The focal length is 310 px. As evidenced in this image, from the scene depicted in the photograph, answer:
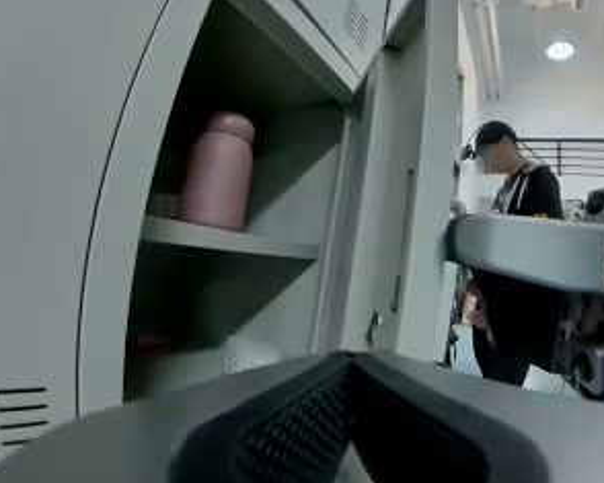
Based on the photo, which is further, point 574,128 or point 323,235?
point 574,128

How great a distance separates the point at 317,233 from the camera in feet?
1.548

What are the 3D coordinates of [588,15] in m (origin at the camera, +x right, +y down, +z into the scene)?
(4.607, -3.669, 2.949)

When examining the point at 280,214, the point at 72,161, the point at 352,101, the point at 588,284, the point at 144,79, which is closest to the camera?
the point at 588,284

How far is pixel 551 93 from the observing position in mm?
4558

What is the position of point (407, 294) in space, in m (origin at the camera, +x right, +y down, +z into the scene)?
(0.054, 0.029, 0.154)

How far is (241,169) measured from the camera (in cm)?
36.1

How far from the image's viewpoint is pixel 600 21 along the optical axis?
2.902 metres

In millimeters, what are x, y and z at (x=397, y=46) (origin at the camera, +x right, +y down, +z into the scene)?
(89, -190, 255)

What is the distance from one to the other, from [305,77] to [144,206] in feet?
0.913

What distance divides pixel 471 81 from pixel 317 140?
672.6 centimetres

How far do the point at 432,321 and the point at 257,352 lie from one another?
26.8 cm

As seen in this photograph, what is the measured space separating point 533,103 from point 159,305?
7.125 meters

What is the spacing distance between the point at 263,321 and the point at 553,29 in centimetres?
665.4

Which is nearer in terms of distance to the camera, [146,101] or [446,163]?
[446,163]

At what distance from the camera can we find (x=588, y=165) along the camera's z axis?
4424 mm

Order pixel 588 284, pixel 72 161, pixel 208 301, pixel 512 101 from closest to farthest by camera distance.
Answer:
pixel 588 284, pixel 72 161, pixel 208 301, pixel 512 101

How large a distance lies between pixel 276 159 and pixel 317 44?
9.24 inches

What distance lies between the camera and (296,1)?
0.895 ft

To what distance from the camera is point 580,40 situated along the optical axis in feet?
11.404

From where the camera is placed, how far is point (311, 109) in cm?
47.8

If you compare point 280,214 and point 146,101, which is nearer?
point 146,101

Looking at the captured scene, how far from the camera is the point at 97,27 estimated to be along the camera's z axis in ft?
0.478
